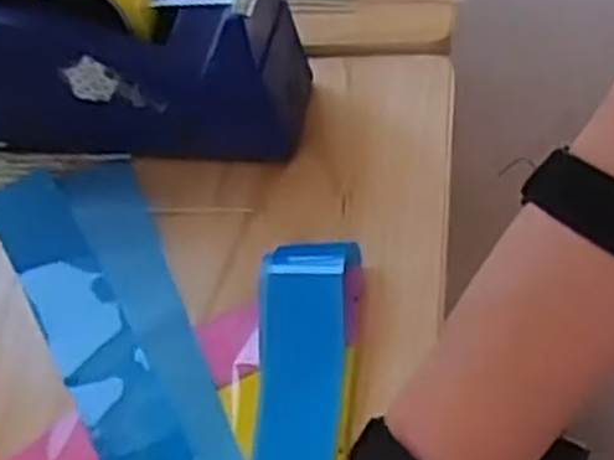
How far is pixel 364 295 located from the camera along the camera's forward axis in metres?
0.490

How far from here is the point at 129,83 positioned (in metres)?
0.539

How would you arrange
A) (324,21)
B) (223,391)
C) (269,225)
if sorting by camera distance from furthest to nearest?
(324,21), (269,225), (223,391)

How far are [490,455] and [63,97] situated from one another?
13.26 inches

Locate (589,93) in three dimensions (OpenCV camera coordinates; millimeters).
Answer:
(478, -233, 1612)

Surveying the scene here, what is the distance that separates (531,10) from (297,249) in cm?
113.2

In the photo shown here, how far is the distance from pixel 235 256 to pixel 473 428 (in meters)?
0.248

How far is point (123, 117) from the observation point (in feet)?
1.833

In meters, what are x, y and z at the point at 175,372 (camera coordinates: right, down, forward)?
(-0.066, 0.072, 0.506)

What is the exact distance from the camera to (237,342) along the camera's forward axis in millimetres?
508

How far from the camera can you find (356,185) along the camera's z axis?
1.822 feet

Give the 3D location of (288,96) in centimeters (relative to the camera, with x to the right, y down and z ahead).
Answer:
(-1.0, -7.6, 56.2)

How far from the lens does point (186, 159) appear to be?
1.900ft

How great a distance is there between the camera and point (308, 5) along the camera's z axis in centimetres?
62.8

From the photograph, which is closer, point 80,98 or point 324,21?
point 80,98

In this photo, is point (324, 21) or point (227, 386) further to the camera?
point (324, 21)

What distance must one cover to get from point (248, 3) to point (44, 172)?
160 millimetres

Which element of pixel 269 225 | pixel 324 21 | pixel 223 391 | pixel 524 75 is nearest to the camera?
pixel 223 391

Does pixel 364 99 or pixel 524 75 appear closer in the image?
pixel 364 99

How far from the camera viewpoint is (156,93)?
54.0 centimetres

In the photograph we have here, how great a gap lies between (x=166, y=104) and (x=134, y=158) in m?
0.052

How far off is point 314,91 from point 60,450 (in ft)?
0.819

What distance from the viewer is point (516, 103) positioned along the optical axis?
1595 mm
